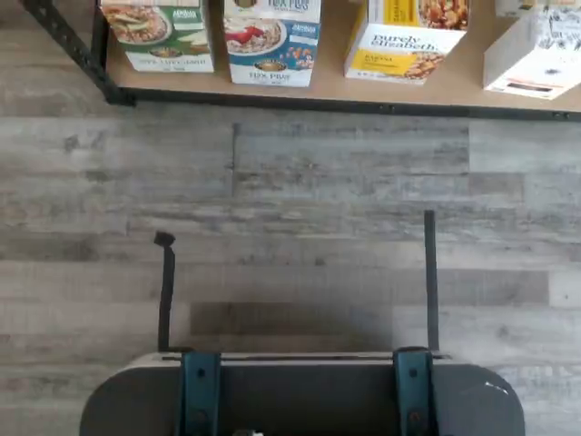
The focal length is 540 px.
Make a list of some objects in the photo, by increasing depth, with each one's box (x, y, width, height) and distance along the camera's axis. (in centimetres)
- white box: [223, 0, 98, 87]; 75.2 cm
- yellow white granola box: [345, 0, 124, 84]; 75.3 cm
- green oatmeal box: [101, 0, 113, 73]; 75.4 cm
- white box: [484, 6, 97, 94]; 77.5 cm

